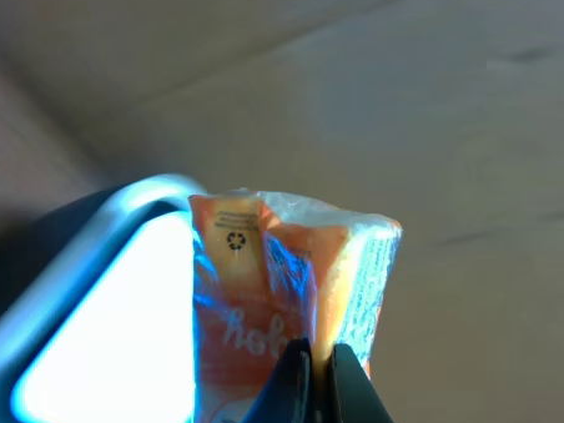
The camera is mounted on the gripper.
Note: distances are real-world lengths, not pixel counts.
Between the spot at pixel x=357, y=197 and the spot at pixel x=74, y=301, the distance is 151 mm.
The spot at pixel x=539, y=246 appears at a camera distance of 225 mm.
Depth comparison of the spot at pixel x=53, y=391 and the spot at pixel x=332, y=60: the farther is the spot at pixel x=332, y=60.
The camera is separated from the spot at pixel x=469, y=241 by 232 mm.
The depth of the spot at pixel x=146, y=374 is 139 mm.
